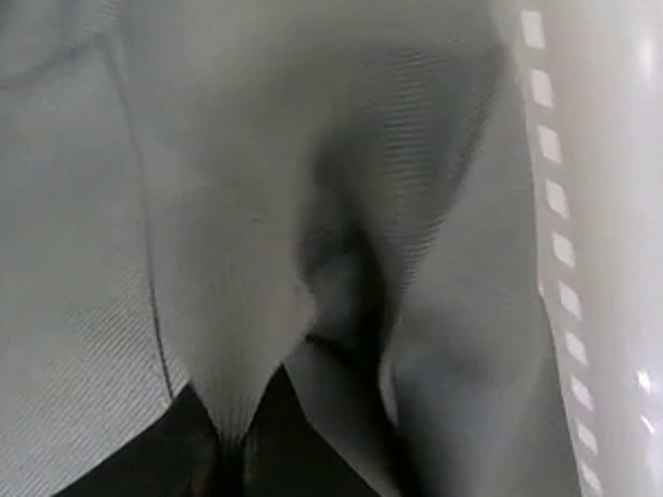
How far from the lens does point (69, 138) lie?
18.3cm

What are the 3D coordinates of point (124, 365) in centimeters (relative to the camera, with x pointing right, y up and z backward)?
(-3.9, -2.2, -16.1)

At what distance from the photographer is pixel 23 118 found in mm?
188

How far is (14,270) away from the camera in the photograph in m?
0.174

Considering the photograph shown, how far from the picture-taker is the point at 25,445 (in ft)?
0.519

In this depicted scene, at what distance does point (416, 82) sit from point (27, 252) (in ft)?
0.280

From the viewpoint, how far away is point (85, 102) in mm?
185

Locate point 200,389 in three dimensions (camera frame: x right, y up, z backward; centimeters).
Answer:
(-1.8, -1.9, -11.7)

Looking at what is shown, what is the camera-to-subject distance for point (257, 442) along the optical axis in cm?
9.7

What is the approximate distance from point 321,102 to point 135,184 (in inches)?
1.79

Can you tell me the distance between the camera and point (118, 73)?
183mm

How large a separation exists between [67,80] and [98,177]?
26 mm

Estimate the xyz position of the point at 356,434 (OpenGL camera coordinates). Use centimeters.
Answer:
(0.4, -3.3, -15.4)

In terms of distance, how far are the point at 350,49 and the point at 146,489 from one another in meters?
0.096

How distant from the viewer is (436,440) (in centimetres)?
16.0

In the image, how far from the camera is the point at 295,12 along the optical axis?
15.4cm
